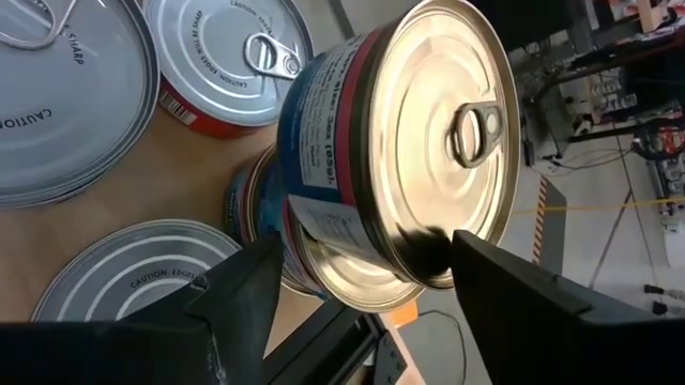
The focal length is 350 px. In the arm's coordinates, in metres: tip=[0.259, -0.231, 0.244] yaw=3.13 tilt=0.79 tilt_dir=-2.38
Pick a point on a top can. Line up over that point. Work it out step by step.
Top can: at (401, 150)
Spot straight below the gripper: (375, 249)
Offset right in the image ≈ -0.005 m, after correcting for the viewing angle (in raw pixels, the point is right of the landing spot)
Offset up in the image ≈ 0.027 m
Image right, in the arm's axes = (cos(yaw), sin(yaw)) = (cos(3.13), sin(3.13)) = (-1.000, 0.012)
Image up, in the arm's axes = (-sin(yaw), cos(yaw)) = (-0.012, -1.000)
Move = offset right × image right + offset up × image up = -0.005 × (-1.000, 0.012) + 0.027 × (-0.012, -1.000) = (0.005, -0.027) m
New position = tip + move = (0.259, -0.231) + (0.005, -0.027) = (0.264, -0.258) m
Distance to move = √(0.005² + (-0.027)²) = 0.027 m
Lined up already (within 0.02 m)? 0.027 ≥ 0.02, so no
